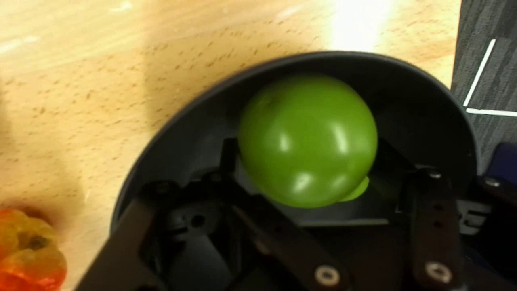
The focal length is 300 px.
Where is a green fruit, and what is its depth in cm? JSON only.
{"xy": [311, 133], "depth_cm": 12.6}
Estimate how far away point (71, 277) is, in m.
0.196
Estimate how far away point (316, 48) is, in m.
0.164
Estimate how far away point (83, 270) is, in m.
0.196
